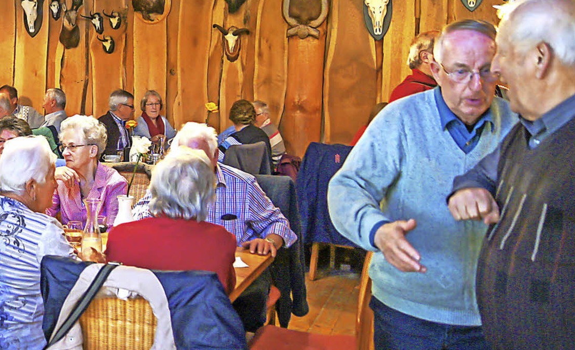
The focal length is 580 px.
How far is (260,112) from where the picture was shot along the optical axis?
5.93 metres

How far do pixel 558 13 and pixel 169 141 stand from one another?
4.62 meters

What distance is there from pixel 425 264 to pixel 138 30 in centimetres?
617

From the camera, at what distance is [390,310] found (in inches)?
59.6

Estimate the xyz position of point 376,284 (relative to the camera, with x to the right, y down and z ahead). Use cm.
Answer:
(24, 29, 157)

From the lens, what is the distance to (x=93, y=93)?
718 cm

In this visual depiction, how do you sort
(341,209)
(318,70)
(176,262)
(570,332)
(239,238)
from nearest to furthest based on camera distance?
(570,332), (341,209), (176,262), (239,238), (318,70)

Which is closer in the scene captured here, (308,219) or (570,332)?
(570,332)

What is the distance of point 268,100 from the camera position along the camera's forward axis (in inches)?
254

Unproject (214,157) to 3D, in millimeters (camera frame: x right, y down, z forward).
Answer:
(-355, -83, 2835)

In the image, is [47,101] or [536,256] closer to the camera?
[536,256]

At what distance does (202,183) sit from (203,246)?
0.24 meters

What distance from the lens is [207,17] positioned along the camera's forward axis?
6.67 m

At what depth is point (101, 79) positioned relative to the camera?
7.14 metres

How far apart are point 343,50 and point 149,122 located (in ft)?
7.43

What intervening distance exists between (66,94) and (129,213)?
5.46 metres

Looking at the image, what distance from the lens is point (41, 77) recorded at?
7.31m

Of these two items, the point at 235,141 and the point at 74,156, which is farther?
the point at 235,141

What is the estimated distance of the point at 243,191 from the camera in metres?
2.69

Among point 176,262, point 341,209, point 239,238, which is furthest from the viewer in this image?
point 239,238

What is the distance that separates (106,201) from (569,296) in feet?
7.89

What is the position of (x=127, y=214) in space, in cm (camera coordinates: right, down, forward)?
(-66, 16, 239)

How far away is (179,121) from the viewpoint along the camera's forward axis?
6859 mm
